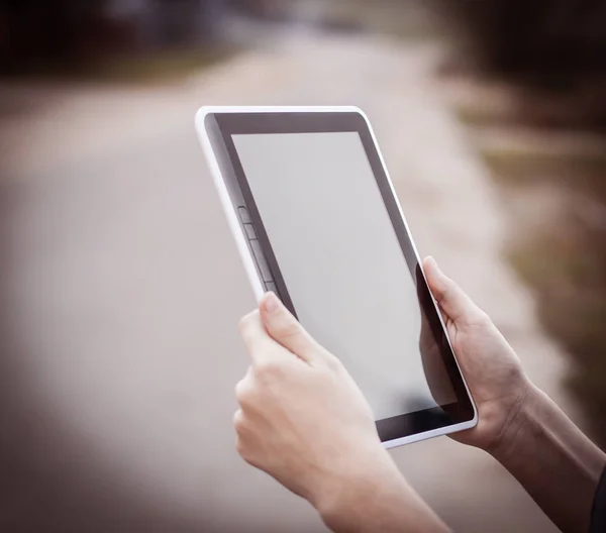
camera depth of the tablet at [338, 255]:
0.601 m
